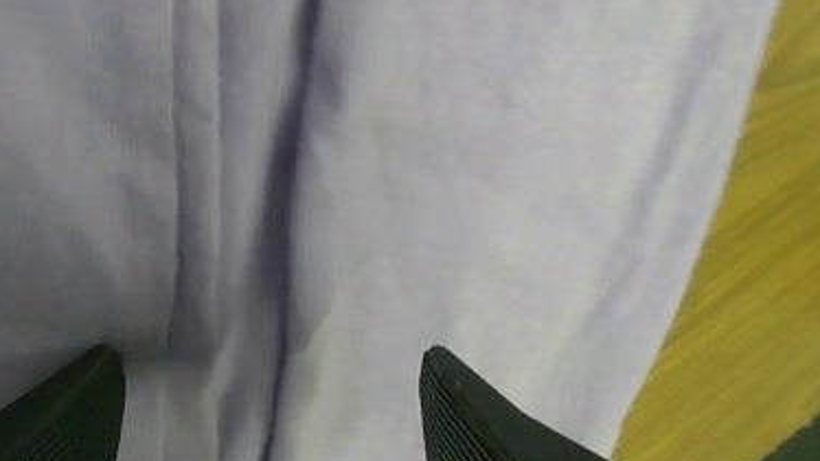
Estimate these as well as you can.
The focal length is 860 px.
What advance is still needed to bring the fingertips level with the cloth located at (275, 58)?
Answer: around 37 millimeters
